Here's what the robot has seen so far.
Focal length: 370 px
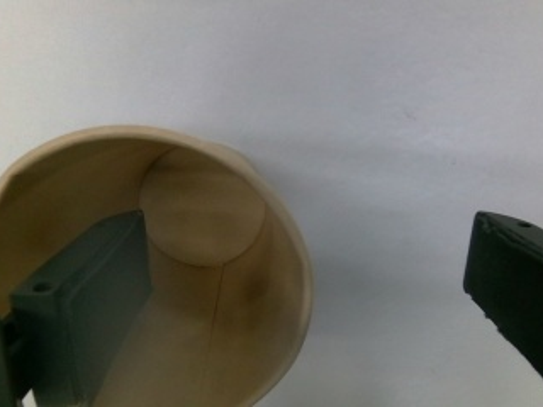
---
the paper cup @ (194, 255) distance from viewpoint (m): 0.166
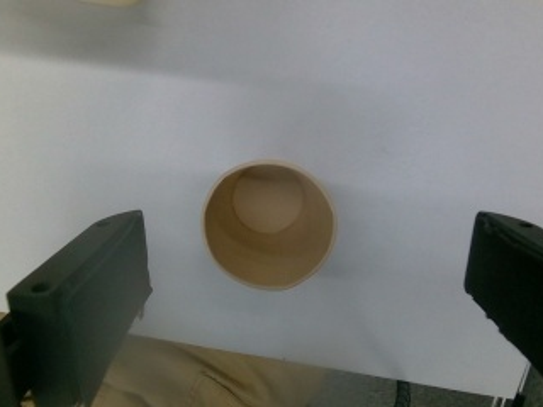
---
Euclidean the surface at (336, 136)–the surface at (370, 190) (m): 0.050
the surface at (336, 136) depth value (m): 0.277
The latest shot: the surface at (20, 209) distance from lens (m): 0.286
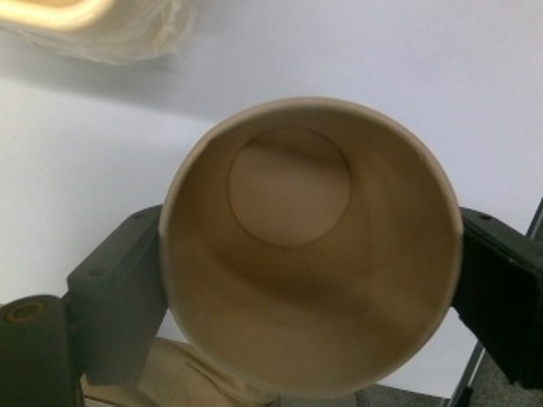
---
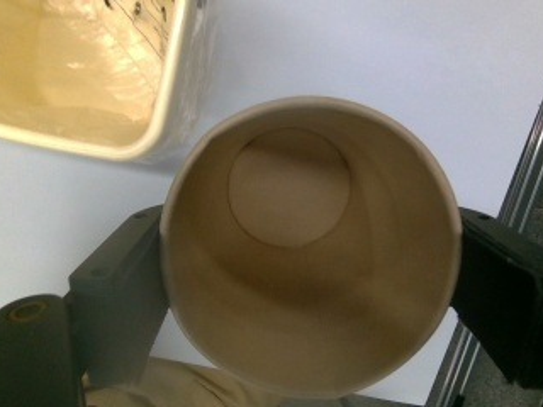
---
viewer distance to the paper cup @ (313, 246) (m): 0.178
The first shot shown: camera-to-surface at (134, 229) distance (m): 0.085
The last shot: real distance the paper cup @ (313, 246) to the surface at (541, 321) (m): 0.115
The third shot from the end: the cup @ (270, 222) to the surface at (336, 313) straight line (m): 0.098
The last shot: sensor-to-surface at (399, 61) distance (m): 0.359
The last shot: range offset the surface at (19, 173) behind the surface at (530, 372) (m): 0.292
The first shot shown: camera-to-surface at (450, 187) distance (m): 0.166
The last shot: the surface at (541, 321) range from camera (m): 0.067
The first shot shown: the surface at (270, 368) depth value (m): 0.088
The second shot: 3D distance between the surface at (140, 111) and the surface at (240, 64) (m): 0.081
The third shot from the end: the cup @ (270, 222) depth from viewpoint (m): 0.286
